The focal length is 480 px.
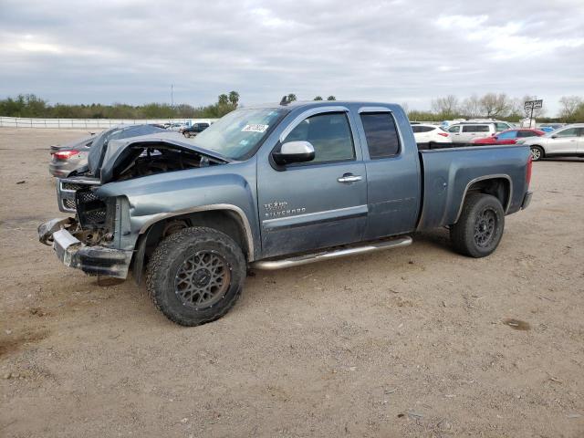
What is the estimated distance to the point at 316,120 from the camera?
15.1ft

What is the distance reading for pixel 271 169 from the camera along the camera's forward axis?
420cm

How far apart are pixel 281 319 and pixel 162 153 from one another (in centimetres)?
203

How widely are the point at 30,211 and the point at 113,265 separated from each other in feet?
20.1

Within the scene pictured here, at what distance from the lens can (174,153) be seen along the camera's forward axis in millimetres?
4691

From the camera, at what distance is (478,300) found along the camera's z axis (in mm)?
4602

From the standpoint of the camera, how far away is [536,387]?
10.3 ft

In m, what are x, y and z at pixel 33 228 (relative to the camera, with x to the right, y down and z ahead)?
(-4.00, 0.15, 7.43)

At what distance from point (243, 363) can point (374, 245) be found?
202 cm

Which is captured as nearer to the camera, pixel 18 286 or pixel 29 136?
pixel 18 286

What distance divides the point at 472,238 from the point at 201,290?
339 centimetres

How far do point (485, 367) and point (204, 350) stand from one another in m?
2.05

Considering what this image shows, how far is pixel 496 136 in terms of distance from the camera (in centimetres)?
2248

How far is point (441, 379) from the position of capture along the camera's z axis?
10.6 ft

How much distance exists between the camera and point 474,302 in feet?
14.9

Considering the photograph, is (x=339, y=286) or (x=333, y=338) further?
(x=339, y=286)

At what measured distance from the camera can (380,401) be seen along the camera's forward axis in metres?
3.00

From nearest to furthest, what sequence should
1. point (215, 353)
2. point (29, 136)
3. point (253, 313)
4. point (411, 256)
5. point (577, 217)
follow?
1. point (215, 353)
2. point (253, 313)
3. point (411, 256)
4. point (577, 217)
5. point (29, 136)

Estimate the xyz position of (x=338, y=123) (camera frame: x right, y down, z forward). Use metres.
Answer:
(0.45, -0.94, 4.74)

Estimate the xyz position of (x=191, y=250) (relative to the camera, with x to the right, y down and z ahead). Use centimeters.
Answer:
(-81, 25, 386)

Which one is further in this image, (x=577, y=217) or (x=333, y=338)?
(x=577, y=217)

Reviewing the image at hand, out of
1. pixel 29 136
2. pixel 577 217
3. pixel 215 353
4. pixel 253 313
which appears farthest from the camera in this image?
pixel 29 136

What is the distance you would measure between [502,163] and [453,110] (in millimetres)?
78510
